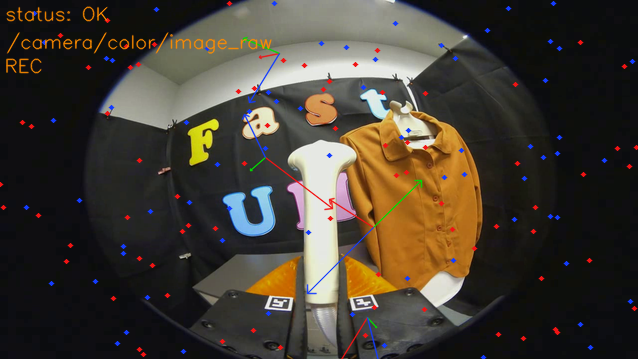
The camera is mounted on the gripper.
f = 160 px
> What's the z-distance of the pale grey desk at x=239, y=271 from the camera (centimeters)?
40.9 cm
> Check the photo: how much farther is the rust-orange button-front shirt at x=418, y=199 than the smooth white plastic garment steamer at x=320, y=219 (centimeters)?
23.1 cm
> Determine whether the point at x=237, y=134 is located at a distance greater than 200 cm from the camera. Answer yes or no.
No
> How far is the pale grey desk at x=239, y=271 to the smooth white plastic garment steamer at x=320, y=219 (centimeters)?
47.8 cm
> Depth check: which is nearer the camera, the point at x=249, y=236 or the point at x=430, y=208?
The point at x=430, y=208
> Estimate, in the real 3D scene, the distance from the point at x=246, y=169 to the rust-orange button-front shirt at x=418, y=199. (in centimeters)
86.0 cm
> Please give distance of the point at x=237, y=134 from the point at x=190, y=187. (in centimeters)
50.7 cm
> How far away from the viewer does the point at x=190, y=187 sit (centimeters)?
80.8 cm
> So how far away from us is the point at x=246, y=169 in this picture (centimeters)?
86.5 cm
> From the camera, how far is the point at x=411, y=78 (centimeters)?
92.5 cm
